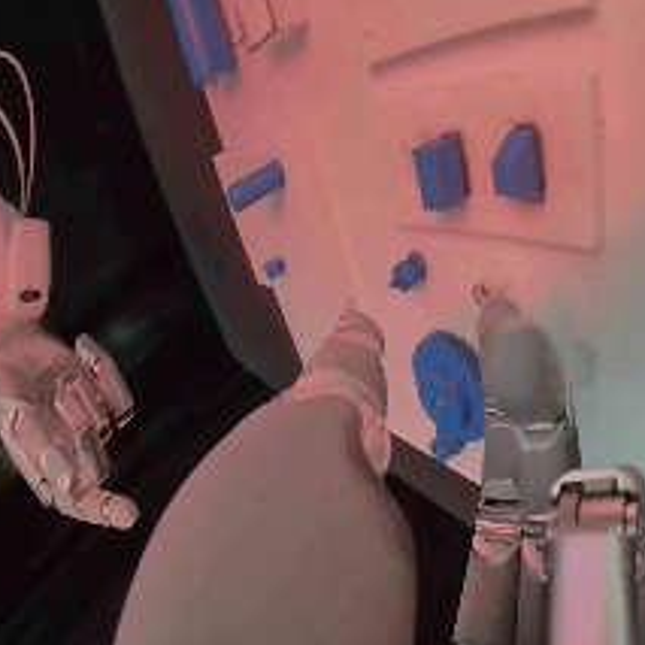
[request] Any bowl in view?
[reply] no
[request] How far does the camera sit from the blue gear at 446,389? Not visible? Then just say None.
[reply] ~21.6 cm
